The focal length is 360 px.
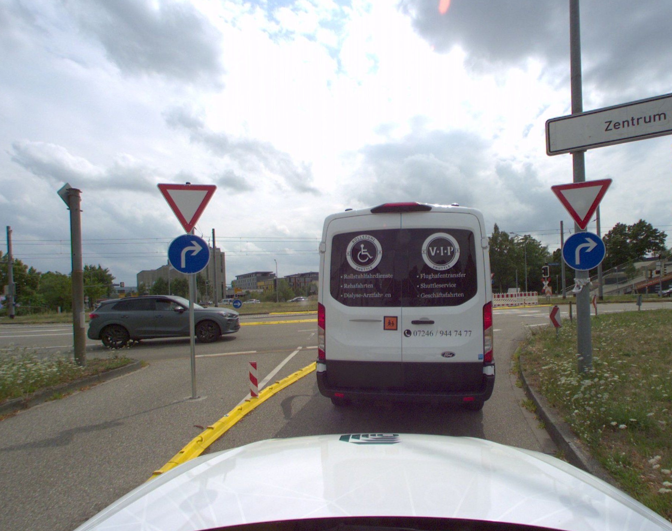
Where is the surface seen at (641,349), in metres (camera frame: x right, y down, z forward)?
(6.07, 1.62, 6.62)

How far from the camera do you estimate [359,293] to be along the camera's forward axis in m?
4.12

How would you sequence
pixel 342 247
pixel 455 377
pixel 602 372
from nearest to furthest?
pixel 455 377, pixel 342 247, pixel 602 372

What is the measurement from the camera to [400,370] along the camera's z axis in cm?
375

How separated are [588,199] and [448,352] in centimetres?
377

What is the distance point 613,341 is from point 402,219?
7.39 metres

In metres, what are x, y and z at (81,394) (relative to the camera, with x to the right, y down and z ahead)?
(-4.13, 2.09, 6.15)

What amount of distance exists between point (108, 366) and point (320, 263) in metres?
5.73

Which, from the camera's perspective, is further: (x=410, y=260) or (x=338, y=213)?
(x=338, y=213)

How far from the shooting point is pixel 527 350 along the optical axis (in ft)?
23.3

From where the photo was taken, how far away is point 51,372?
6568mm

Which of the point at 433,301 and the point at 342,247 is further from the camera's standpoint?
the point at 342,247

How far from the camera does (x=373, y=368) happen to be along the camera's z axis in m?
3.94

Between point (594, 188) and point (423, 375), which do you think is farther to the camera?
point (594, 188)

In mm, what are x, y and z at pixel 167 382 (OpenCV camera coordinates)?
(-2985, 2077, 6619)

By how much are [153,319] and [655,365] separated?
12648 millimetres

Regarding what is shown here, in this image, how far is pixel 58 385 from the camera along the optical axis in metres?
6.22

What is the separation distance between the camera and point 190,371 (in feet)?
25.0

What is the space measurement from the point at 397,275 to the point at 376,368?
1.05 meters

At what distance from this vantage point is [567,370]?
469 cm

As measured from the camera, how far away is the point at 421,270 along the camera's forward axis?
3.93 m

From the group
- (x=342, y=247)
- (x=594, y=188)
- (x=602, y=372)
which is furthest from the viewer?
(x=594, y=188)

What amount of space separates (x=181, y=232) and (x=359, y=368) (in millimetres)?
3776
